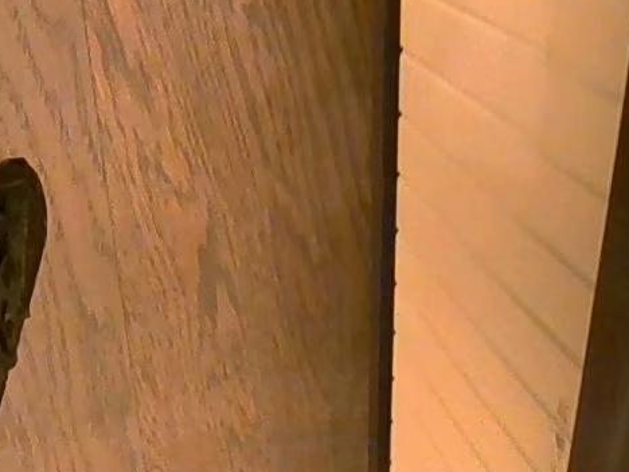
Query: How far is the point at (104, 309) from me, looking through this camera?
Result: 0.397 metres or so.
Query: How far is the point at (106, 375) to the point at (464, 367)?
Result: Somewhere around 0.218 metres.
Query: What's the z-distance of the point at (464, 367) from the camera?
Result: That's 0.251 metres.
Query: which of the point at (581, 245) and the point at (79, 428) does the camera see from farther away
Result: The point at (79, 428), it's more distant.
